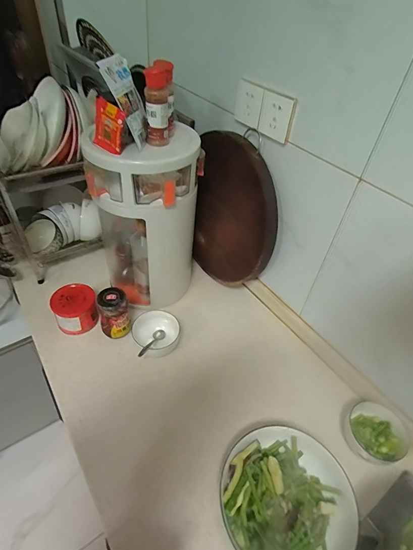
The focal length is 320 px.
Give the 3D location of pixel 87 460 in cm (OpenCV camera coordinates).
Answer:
(-21.6, 33.6, 58.1)

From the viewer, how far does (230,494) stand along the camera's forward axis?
1.701 ft

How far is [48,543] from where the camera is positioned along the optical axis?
3.209ft

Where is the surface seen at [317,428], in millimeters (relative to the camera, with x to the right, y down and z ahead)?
(229, 316, 659)

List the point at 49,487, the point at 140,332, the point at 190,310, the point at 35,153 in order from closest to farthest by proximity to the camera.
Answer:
the point at 35,153 < the point at 140,332 < the point at 190,310 < the point at 49,487

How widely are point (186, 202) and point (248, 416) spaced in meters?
0.48

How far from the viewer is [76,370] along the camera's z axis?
0.72 m

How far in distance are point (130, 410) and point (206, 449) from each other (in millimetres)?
170

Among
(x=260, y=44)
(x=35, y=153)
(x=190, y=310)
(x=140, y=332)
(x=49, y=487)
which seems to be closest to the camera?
(x=35, y=153)

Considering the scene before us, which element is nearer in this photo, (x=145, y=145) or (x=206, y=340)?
(x=145, y=145)

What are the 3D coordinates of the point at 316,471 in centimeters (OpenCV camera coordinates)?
(20.4, 36.3, 59.2)

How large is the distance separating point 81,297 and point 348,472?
0.65 metres

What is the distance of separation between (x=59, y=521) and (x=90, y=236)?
2.975 ft

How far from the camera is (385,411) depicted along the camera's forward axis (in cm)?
65.7

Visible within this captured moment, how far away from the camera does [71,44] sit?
0.63m

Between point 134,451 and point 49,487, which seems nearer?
point 134,451

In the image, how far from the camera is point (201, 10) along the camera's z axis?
840 millimetres

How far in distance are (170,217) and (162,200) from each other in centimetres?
4.7

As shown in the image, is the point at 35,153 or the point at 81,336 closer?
the point at 35,153

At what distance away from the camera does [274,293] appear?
0.85m

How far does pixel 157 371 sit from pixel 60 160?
51.2cm

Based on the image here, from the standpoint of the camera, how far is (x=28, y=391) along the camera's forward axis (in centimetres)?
93.7

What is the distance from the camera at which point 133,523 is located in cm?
52.1
